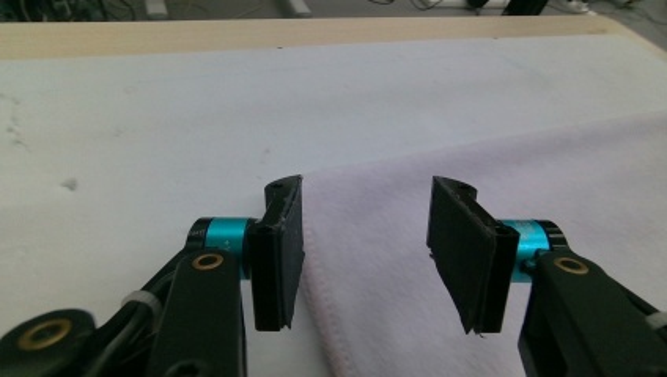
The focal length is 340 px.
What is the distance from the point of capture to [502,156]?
0.677ft

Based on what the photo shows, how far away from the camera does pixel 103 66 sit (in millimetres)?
188

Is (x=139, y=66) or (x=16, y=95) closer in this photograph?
(x=16, y=95)

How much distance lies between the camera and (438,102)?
22.7 centimetres

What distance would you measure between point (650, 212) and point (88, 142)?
1.001ft

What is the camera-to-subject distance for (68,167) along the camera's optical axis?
0.146m

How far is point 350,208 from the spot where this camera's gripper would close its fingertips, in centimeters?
4.8

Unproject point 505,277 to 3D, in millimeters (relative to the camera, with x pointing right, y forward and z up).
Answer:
(37, 73, -19)

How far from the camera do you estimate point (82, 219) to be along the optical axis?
133 mm

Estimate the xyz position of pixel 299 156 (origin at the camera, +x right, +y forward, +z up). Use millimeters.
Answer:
(-17, 175, 16)

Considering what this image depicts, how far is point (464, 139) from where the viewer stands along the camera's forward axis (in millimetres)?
209

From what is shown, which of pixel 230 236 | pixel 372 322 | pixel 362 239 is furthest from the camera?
pixel 362 239

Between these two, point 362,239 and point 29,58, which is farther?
point 29,58

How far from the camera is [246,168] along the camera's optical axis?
16.4 centimetres

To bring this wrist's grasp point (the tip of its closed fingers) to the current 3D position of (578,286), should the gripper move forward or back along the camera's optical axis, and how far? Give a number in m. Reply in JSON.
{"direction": "back", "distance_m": 0.051}

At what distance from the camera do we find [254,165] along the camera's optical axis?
16.6cm

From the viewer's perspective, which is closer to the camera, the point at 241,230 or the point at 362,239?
the point at 241,230

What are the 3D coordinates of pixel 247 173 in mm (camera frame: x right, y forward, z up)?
(-41, 162, 7)

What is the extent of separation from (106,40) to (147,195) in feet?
0.417

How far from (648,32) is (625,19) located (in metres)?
0.164

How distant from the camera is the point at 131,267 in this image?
12.6cm

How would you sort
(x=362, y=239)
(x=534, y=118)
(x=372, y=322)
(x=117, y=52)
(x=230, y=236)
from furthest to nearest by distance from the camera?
(x=534, y=118), (x=117, y=52), (x=362, y=239), (x=372, y=322), (x=230, y=236)

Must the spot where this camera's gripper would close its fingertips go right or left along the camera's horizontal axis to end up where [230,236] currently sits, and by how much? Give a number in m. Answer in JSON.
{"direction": "left", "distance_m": 0.033}

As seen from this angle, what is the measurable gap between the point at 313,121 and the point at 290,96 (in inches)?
0.95

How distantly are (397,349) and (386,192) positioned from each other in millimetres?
73

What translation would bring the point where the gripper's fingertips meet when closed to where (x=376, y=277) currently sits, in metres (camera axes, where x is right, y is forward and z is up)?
(0.008, 0.028, -0.029)

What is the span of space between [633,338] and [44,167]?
0.195m
